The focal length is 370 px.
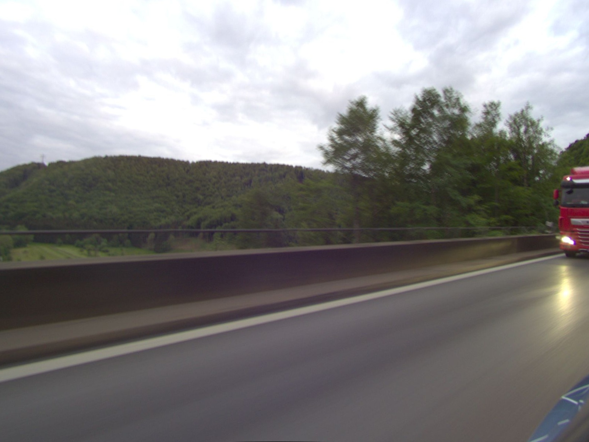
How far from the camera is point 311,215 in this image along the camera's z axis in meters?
52.5

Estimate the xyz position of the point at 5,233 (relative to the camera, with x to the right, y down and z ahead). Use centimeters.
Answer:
(-342, 14, 419)

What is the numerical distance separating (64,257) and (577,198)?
19334 mm

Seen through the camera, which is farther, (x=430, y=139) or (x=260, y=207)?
(x=260, y=207)

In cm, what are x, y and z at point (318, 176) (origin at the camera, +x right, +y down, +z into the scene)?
(373, -687, 5847)

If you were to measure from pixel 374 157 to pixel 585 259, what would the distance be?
32725 mm

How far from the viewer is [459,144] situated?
48331 millimetres

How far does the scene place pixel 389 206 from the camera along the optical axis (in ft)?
186

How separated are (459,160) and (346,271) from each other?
43.3 m

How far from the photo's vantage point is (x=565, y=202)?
52.2 feet

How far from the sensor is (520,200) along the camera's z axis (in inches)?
1862

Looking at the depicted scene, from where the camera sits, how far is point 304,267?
289 inches

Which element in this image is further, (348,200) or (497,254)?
(348,200)

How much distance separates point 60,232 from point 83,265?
0.50 metres

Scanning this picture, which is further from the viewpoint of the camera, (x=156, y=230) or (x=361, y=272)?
(x=361, y=272)

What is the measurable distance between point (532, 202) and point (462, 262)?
44611 mm

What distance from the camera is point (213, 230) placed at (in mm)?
6116

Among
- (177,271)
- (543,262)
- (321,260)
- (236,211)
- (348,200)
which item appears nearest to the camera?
(177,271)

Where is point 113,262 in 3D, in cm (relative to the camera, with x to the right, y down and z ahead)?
(-246, 54, 487)

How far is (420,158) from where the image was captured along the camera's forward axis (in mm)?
49724

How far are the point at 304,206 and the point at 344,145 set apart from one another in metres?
12.5

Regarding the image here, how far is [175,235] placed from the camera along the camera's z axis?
562 centimetres

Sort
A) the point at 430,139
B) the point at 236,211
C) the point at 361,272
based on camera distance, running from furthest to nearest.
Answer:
the point at 236,211
the point at 430,139
the point at 361,272
